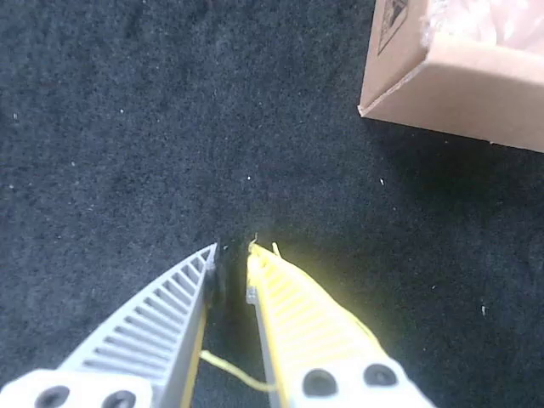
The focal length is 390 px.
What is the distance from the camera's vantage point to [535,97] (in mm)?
91

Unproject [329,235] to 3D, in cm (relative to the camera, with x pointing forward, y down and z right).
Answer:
(13.6, 1.3, 2.4)

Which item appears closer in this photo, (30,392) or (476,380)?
(30,392)

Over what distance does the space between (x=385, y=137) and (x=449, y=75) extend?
5.2cm

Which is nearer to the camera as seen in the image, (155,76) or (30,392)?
(30,392)

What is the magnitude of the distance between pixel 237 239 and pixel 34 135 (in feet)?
0.261

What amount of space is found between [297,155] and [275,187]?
0.014 m

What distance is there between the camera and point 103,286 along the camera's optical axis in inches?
5.21

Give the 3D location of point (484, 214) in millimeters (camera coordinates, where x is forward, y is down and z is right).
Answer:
(139, 6, 79)

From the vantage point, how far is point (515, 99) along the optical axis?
9.5cm

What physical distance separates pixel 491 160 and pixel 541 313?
5.8cm

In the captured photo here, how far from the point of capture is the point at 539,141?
128 mm

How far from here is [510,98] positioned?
9.5cm

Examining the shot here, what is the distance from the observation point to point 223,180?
0.136 m

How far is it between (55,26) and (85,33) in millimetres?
11

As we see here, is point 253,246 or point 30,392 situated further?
point 253,246

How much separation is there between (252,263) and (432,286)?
0.066 meters

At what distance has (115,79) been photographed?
0.138m

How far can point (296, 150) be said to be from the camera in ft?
0.454

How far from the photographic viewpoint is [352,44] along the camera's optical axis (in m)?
0.142

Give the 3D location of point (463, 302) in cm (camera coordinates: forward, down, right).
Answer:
(13.6, 3.6, 7.0)
